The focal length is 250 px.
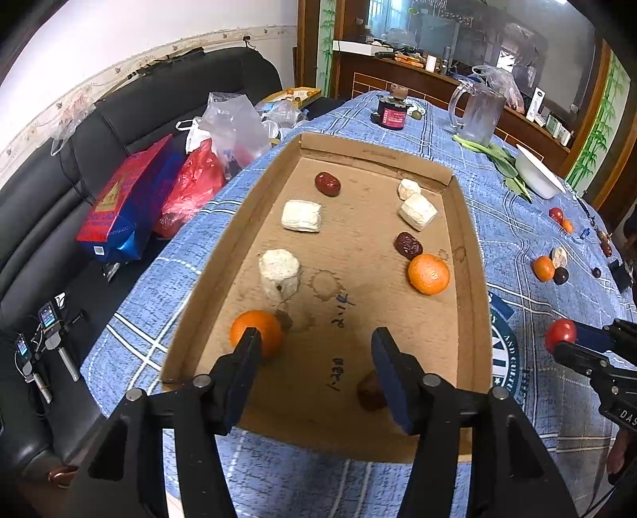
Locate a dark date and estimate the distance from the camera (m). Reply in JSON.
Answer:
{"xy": [370, 392], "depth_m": 0.131}

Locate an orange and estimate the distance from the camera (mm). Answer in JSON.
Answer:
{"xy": [253, 319], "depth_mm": 147}

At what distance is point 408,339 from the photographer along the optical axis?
171 millimetres

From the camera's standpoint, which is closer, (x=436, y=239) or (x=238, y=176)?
(x=436, y=239)

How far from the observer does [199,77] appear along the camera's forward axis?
0.701 m

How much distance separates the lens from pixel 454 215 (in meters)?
0.243

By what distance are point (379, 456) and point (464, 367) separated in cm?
10.1

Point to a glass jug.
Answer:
(475, 111)

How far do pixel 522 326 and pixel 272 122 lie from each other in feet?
3.185

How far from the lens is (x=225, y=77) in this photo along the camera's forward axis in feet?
2.575

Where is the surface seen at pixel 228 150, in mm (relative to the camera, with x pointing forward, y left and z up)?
(634, 265, 349)

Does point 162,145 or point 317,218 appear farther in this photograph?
point 162,145

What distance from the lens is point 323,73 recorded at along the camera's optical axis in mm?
1132

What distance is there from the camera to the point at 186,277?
0.179 meters

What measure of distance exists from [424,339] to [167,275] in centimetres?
21.3

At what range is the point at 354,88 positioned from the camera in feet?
3.240

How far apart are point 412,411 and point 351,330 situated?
0.356 feet

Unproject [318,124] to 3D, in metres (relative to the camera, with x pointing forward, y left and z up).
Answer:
(0.365, -0.002, 0.244)

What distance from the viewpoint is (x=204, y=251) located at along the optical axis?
19.5 centimetres

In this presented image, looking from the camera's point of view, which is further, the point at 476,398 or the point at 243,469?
the point at 243,469
